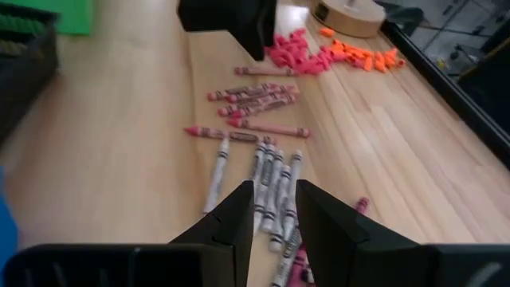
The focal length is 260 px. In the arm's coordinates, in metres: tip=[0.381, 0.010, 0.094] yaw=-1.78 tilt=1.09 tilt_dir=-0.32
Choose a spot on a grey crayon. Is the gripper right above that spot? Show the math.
Grey crayon: pixel (269, 212)
Where the gripper would land: (236, 264)
Error right in the image ≈ 0.024 m
Error up in the image ≈ 0.040 m
Image right, in the arm's axes = (cos(yaw), sin(yaw)) = (cos(-1.78), sin(-1.78)) = (-0.208, -0.978)
Image up, in the arm's axes = (-sin(yaw), cos(yaw)) = (0.978, -0.208)
Move = error right × image right + error up × image up = 0.024 × (-0.208, -0.978) + 0.040 × (0.978, -0.208) = (0.034, -0.032) m
Target = tip + move = (0.381, 0.010) + (0.034, -0.032) = (0.415, -0.022) m
Length of the move = √(0.034² + (-0.032)²) = 0.047 m
Lined up (within 0.02 m)? 0.047 ≥ 0.02, so no
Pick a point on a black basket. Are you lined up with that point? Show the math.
Black basket: pixel (29, 60)
Where the gripper would land: (236, 264)
Error right in the image ≈ -0.181 m
Error up in the image ≈ 0.124 m
Image right, in the arm's axes = (cos(yaw), sin(yaw)) = (cos(-1.78), sin(-1.78)) = (-0.208, -0.978)
Image up, in the arm's axes = (-sin(yaw), cos(yaw)) = (0.978, -0.208)
Move = error right × image right + error up × image up = -0.181 × (-0.208, -0.978) + 0.124 × (0.978, -0.208) = (0.159, 0.151) m
Target = tip + move = (0.381, 0.010) + (0.159, 0.151) = (0.540, 0.161) m
Length of the move = √(0.159² + 0.151²) = 0.219 m
Lined up (within 0.02 m)? 0.219 ≥ 0.02, so no
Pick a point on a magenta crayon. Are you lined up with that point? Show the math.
Magenta crayon: pixel (245, 112)
Where the gripper would land: (236, 264)
Error right in the image ≈ 0.000 m
Error up in the image ≈ 0.155 m
Image right, in the arm's axes = (cos(yaw), sin(yaw)) = (cos(-1.78), sin(-1.78)) = (-0.208, -0.978)
Image up, in the arm's axes = (-sin(yaw), cos(yaw)) = (0.978, -0.208)
Move = error right × image right + error up × image up = 0.000 × (-0.208, -0.978) + 0.155 × (0.978, -0.208) = (0.152, -0.032) m
Target = tip + move = (0.381, 0.010) + (0.152, -0.032) = (0.533, -0.022) m
Length of the move = √(0.152² + (-0.032)²) = 0.155 m
Lined up (within 0.02 m)? 0.155 ≥ 0.02, so no
